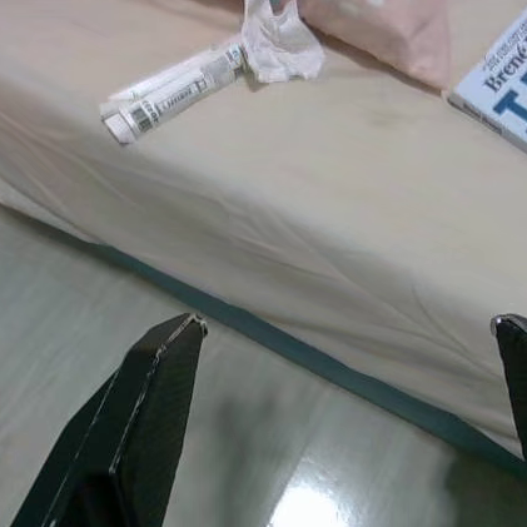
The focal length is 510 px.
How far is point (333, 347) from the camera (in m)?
0.467
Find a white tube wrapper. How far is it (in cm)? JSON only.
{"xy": [277, 48], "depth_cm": 42.1}
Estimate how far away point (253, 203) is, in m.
0.381
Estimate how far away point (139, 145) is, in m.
0.395
